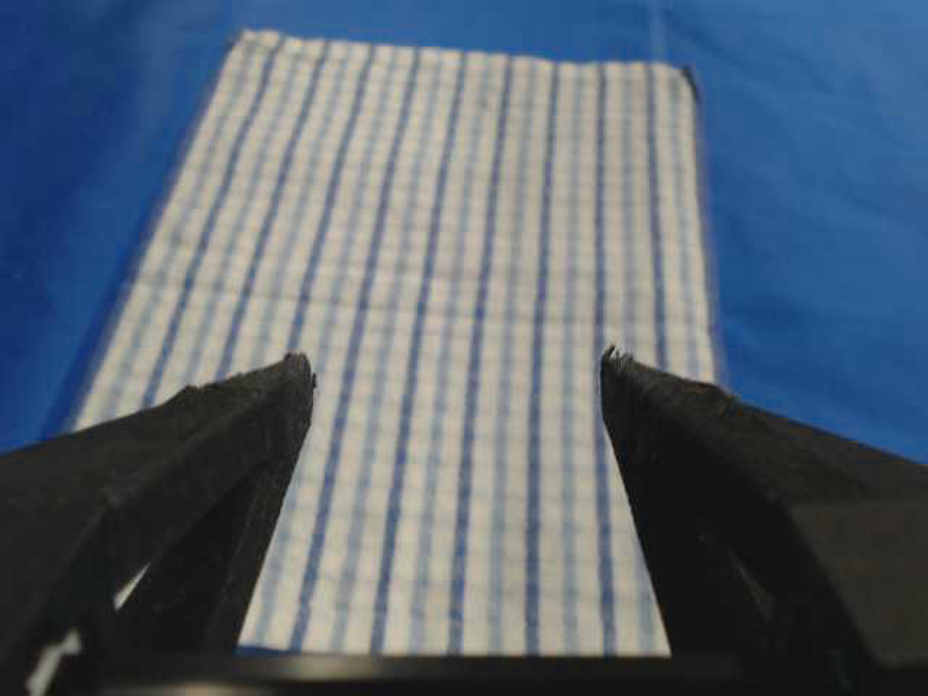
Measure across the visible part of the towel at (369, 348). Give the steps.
Real span ≈ 26.5 cm
Opposite edges: (109, 327), (715, 377)
Span in the image = √((715 − 109)² + (377 − 327)²) = 608 px
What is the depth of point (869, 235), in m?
0.469
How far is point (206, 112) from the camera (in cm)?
50.7
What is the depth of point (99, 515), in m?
0.092
